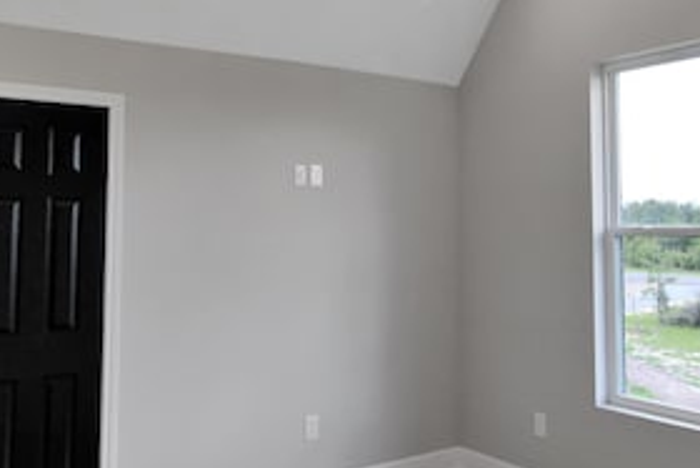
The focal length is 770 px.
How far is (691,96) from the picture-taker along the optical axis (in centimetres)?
368

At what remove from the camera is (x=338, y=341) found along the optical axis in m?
4.46

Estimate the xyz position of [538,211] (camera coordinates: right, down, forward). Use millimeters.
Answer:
(1079, -137, 4369)

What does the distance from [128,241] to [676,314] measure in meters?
2.68

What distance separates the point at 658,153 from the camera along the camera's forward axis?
385 centimetres

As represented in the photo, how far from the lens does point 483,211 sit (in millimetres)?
4762

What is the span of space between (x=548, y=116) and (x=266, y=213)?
1.67m

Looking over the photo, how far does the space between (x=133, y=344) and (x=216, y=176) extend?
3.00 ft

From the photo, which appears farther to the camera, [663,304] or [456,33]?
[456,33]

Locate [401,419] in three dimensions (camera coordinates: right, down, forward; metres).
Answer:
(0.31, 1.09, 4.71)

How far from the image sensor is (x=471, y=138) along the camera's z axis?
15.9 ft

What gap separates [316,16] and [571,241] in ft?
6.06

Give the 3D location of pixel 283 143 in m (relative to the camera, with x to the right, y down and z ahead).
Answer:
(-0.36, -0.50, 4.24)

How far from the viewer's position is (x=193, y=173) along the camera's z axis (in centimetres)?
393

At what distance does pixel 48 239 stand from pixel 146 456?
1133 millimetres

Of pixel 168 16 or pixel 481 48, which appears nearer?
pixel 168 16

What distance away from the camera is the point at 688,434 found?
11.8 ft

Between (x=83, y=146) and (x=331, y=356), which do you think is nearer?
(x=83, y=146)

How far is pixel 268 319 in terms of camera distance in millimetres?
4194

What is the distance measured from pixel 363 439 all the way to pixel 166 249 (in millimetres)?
1642

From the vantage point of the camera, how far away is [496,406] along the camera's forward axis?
4.67 meters
